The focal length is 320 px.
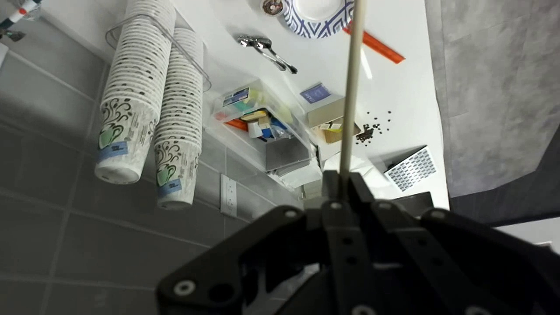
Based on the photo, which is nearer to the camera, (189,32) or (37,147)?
(37,147)

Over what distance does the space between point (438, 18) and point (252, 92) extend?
140.9 cm

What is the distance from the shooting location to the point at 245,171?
1007 millimetres

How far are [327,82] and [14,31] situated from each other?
0.668 m

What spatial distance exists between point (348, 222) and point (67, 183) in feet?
1.725

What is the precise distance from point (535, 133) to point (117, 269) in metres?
3.435

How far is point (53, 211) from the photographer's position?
470 mm

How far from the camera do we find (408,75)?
0.880 m

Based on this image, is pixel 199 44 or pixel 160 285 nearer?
pixel 160 285

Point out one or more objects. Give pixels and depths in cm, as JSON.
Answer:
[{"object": "long white table", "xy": [409, 88], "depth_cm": 93.0}]

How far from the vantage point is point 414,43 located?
77.9 cm

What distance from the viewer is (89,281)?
1.606 ft

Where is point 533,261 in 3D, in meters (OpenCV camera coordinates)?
(0.074, 0.030, 0.095)

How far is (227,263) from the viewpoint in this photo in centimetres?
9.3

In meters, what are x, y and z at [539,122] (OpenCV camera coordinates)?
(2.148, -0.307, 2.684)

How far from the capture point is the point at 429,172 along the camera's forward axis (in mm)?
1418

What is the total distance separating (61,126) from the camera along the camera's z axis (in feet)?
1.685

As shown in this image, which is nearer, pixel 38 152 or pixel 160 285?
pixel 160 285
